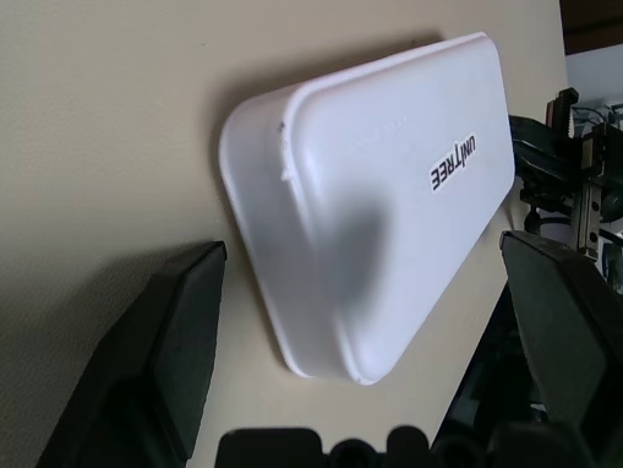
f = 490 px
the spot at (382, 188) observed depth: 151 millimetres
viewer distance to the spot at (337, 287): 136 millimetres
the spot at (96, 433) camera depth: 71 millimetres
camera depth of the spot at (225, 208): 145 millimetres
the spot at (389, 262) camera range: 156 millimetres
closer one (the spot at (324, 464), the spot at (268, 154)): the spot at (324, 464)
